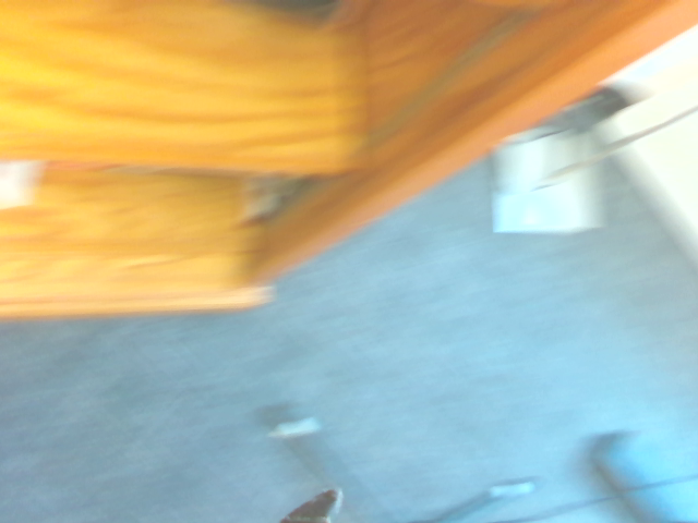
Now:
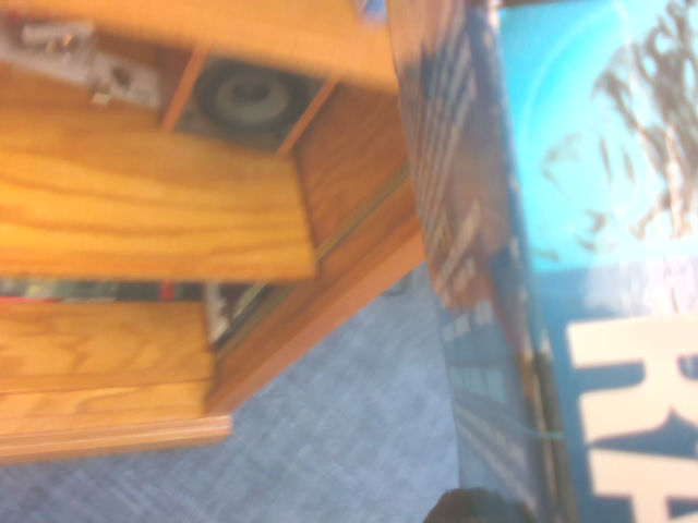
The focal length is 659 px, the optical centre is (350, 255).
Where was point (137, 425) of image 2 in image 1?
[182, 290]
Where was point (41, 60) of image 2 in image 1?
out of view
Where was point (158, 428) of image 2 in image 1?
[202, 294]
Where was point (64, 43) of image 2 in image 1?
out of view
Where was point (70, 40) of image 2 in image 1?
out of view
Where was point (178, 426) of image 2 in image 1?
[220, 293]
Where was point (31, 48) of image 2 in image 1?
out of view
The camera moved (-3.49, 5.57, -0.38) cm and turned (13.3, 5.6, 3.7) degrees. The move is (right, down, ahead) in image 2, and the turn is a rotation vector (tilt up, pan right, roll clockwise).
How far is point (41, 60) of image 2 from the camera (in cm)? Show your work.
Match in image 1: out of view, so can't triangulate
Estimated depth ≈ 62.7 cm
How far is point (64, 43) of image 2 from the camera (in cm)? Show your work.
Match in image 1: out of view, so can't triangulate
Estimated depth ≈ 64.7 cm
